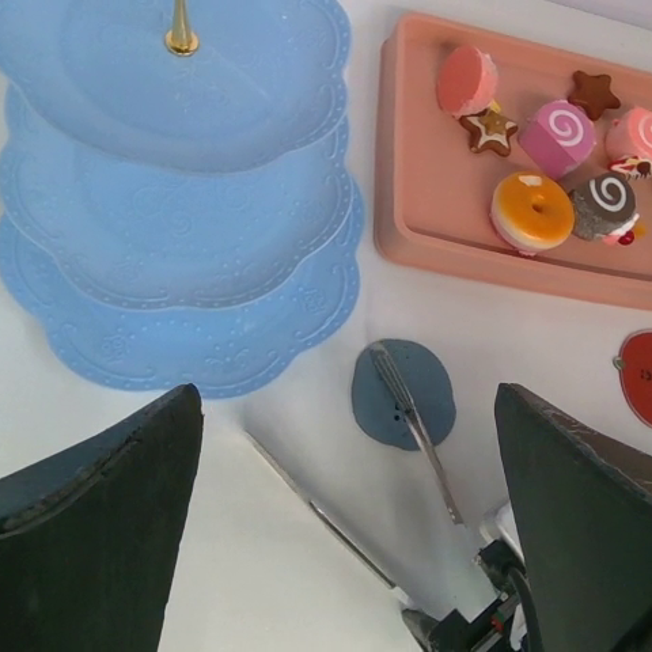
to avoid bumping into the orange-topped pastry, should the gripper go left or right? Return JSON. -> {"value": "left"}
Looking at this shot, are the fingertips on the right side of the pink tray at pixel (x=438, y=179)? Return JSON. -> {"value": false}
